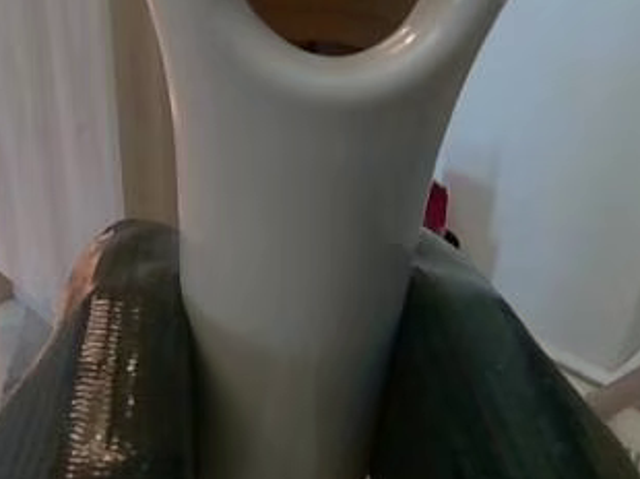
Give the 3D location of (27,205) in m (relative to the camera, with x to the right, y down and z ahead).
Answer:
(-0.390, -0.046, 1.091)

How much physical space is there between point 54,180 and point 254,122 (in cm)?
100.6

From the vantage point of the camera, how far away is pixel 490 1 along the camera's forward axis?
0.064m

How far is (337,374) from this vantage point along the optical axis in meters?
0.076

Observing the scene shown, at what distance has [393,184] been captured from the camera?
0.223ft

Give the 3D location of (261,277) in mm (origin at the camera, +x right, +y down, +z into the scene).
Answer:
(-5, 3, 70)

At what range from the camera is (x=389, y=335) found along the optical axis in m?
0.077

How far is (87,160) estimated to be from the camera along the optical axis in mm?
938

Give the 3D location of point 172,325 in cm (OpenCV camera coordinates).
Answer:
(-1.3, 0.8, 7.4)

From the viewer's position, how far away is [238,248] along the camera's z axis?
6.9 centimetres

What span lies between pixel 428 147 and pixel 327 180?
0.010 m

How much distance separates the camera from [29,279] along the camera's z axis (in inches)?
46.77

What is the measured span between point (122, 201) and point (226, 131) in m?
0.887

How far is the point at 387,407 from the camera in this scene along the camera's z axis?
0.082 meters

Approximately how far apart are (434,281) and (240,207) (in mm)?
25

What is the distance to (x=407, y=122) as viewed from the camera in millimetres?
65

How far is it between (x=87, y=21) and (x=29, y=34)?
122 millimetres
